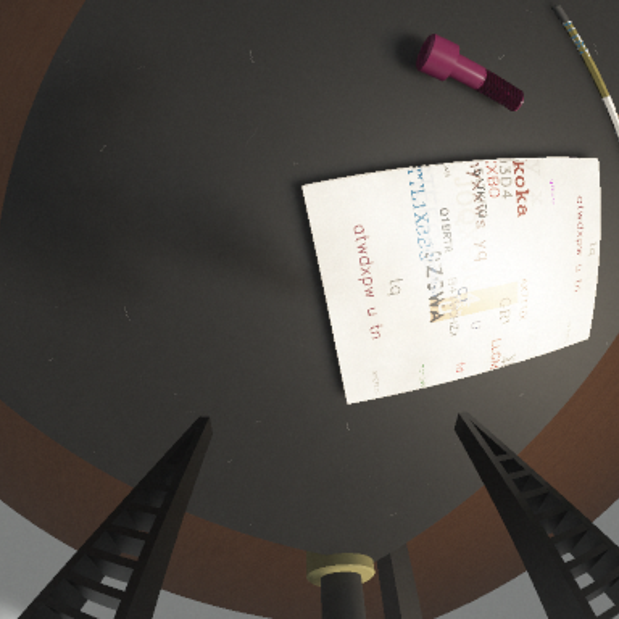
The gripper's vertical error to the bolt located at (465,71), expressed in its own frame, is 154 mm up.
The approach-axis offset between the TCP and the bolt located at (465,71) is 69 mm.
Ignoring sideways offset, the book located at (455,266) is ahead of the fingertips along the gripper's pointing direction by 88 mm.
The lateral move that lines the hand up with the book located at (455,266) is 77 mm to the right.
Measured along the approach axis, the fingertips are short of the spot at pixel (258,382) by 105 mm.
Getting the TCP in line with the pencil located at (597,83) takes 198 mm to the right and 189 mm up.
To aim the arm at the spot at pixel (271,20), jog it 31 mm to the left and 188 mm up.
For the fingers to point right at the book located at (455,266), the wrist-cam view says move up.
